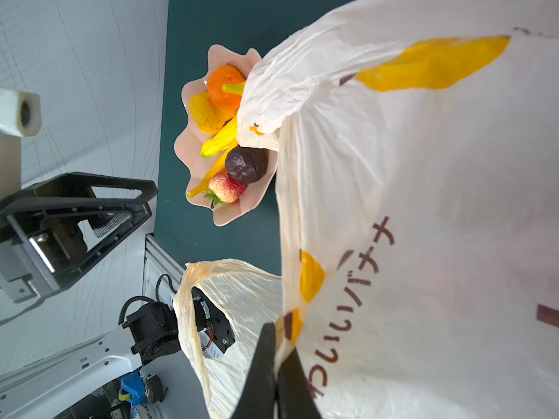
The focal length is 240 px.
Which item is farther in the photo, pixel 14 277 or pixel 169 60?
pixel 169 60

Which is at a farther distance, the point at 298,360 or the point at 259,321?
the point at 259,321

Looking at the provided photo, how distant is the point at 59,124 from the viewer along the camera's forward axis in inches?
19.22

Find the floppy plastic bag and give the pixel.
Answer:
(437, 181)

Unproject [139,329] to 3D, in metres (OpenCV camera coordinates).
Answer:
(-0.238, 0.189, 0.385)

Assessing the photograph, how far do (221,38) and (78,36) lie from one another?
30.8 centimetres

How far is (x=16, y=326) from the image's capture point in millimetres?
570

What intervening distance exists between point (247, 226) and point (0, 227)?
1.012 feet

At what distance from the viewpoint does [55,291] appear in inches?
6.38

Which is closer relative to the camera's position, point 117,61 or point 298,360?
point 298,360

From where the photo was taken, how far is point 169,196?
24.33 inches

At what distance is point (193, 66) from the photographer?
0.498 m

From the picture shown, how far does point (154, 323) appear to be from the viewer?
1.295 feet

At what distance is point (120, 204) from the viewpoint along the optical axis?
177 millimetres

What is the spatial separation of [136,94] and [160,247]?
38.7 centimetres

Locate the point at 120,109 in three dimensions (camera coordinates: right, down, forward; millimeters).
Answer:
(-397, -231, 559)

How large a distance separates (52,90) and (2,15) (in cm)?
11.7

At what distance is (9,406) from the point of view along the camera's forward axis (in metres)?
0.273
